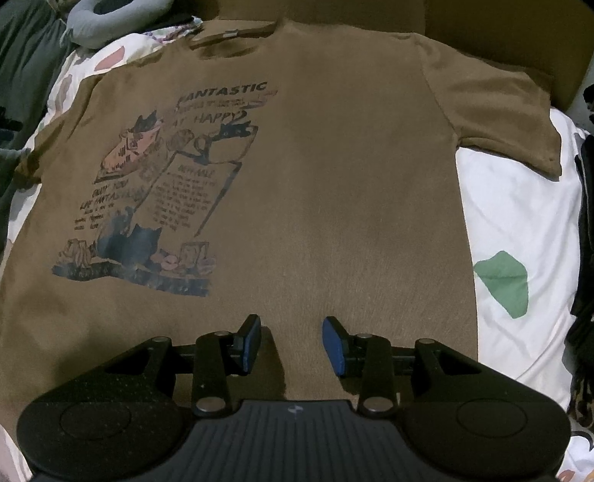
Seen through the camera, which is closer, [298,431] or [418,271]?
[298,431]

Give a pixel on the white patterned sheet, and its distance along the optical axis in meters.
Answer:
[521,217], 0.174 meters

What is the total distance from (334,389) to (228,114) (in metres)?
0.266

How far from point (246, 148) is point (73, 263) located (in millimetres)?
209

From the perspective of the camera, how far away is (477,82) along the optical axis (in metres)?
0.240

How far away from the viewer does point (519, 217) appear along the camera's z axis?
0.575ft

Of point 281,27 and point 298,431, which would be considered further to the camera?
point 281,27

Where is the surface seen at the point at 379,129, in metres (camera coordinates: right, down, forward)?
(0.072, -0.098, 0.229)

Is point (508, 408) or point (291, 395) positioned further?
point (291, 395)

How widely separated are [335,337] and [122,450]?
84mm

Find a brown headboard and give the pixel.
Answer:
(510, 30)

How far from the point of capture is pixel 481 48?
25.4 cm

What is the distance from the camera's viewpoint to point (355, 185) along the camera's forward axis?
0.678ft

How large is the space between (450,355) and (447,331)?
87 millimetres

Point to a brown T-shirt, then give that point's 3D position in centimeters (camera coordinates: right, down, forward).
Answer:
[338, 194], at (3.0, -3.4, 20.5)

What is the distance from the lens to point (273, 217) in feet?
0.673

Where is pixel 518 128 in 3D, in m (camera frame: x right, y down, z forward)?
(0.224, -0.119, 0.207)

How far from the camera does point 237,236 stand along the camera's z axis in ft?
0.665

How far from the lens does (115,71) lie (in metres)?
0.382

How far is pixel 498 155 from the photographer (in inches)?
8.05
